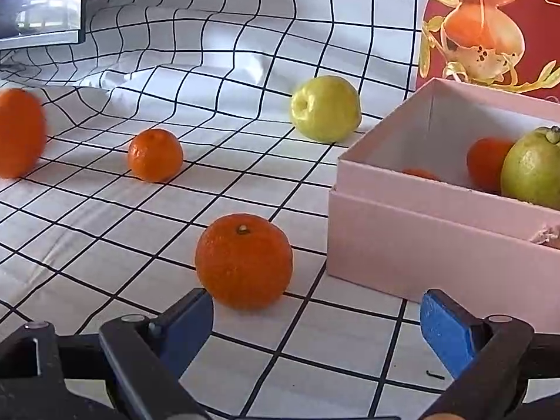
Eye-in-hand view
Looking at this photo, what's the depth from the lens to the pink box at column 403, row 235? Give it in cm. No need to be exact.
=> 20 cm.
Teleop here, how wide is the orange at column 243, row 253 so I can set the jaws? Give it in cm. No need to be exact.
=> 5 cm.
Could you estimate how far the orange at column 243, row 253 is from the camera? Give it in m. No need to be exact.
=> 0.19 m.
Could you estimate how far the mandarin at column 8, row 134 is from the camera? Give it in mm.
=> 295 mm.
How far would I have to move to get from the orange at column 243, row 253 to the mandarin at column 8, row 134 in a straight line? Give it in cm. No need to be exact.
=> 26 cm.
